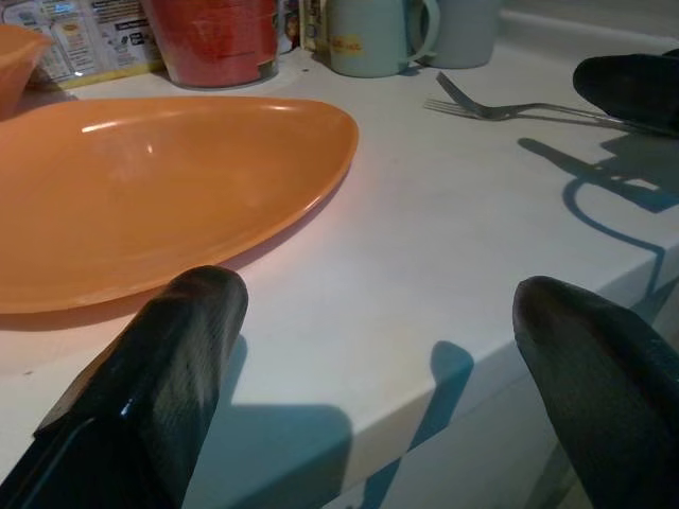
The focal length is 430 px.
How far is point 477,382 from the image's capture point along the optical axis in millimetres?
152

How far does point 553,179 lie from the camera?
0.244 m

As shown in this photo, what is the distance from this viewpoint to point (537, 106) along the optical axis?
33.2 centimetres

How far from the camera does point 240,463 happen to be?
120 mm

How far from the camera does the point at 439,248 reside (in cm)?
19.6

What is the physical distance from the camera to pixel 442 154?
0.895 feet

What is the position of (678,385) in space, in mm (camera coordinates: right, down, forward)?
(48, 19, 60)

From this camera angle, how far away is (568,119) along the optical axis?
1.030 feet

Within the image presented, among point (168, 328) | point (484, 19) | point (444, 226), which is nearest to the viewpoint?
point (168, 328)

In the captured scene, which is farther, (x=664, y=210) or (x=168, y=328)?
(x=664, y=210)

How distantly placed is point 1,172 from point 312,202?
0.188 meters

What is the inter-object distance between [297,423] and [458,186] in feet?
0.534

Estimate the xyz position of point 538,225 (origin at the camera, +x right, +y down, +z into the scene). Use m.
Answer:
(0.097, -0.013, 0.209)

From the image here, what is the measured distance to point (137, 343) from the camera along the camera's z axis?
0.066 metres

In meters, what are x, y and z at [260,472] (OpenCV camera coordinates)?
(-0.022, 0.061, 0.118)

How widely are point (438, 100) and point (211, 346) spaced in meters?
0.326

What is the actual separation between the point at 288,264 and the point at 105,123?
20.4cm

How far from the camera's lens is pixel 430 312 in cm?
16.4

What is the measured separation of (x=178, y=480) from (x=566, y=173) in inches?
10.02

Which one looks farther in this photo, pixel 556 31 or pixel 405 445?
pixel 556 31

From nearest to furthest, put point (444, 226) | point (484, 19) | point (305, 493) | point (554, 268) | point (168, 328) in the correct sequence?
point (168, 328), point (305, 493), point (554, 268), point (444, 226), point (484, 19)

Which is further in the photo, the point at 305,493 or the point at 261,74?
the point at 261,74

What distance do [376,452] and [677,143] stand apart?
0.285m
